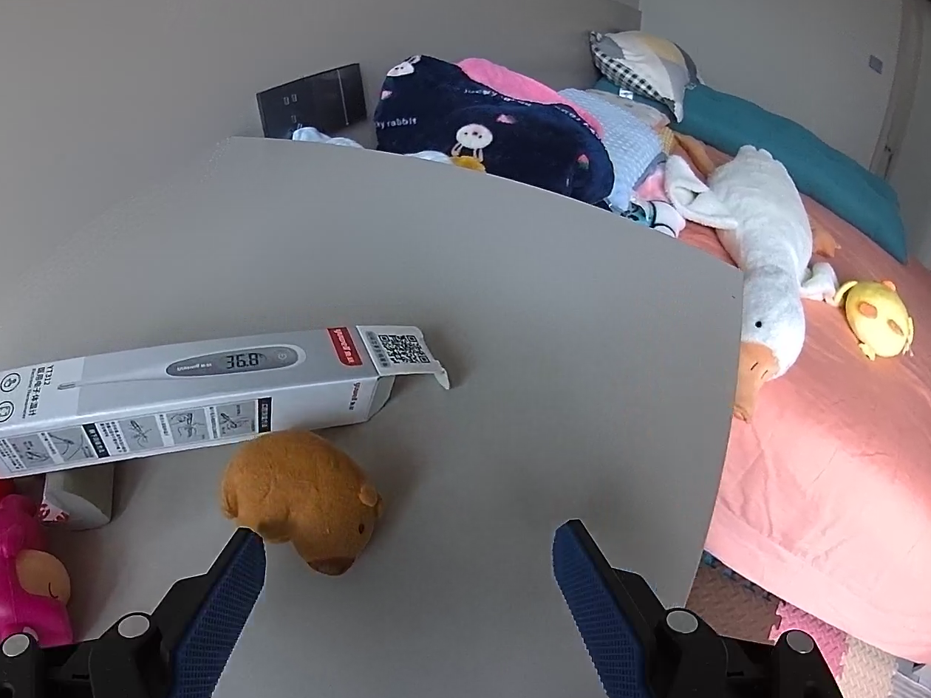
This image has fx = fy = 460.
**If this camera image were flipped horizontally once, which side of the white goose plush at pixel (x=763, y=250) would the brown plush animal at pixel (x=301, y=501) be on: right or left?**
right

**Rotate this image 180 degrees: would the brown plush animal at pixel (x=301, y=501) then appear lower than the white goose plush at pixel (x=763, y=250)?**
no

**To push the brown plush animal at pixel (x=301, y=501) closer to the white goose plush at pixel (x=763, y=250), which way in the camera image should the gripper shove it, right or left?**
right

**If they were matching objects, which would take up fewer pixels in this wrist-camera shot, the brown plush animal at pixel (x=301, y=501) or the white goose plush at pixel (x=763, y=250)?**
the white goose plush

